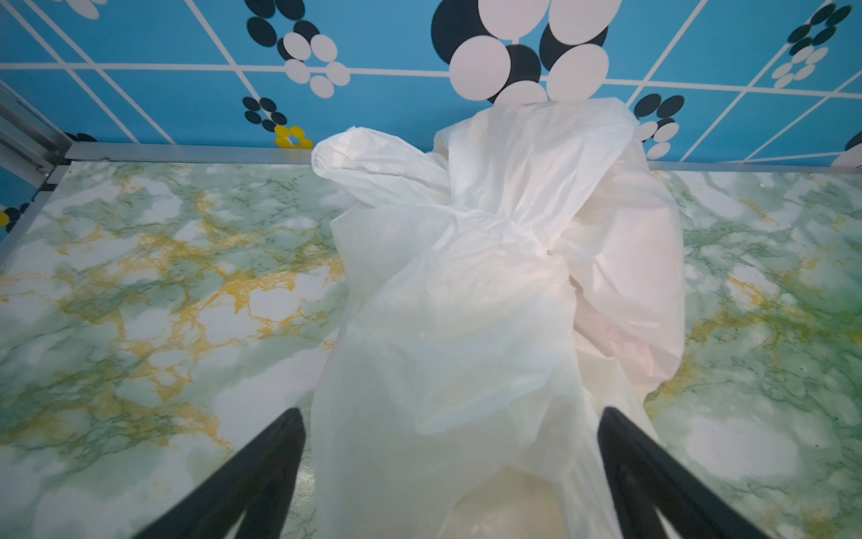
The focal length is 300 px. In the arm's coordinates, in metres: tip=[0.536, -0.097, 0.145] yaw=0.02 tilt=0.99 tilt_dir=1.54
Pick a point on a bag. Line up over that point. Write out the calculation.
Bag: pixel (516, 229)
Where the gripper would land: (429, 432)
Error right in the image ≈ 0.031 m
Error up in the image ≈ 0.070 m
Image right, in the arm's axes = (cos(yaw), sin(yaw)) = (cos(0.02), sin(0.02)) = (1.000, 0.020)
Image up, in the arm's axes = (-sin(yaw), cos(yaw)) = (-0.020, 1.000)
Move = error right × image right + error up × image up = 0.031 × (1.000, 0.020) + 0.070 × (-0.020, 1.000) = (0.030, 0.071) m
Target = tip + move = (0.536, -0.097) + (0.030, 0.071) = (0.566, -0.026) m
Length of the move = √(0.030² + 0.071²) = 0.077 m
Lined up before moving (within 0.02 m)? 0.077 ≥ 0.02, so no
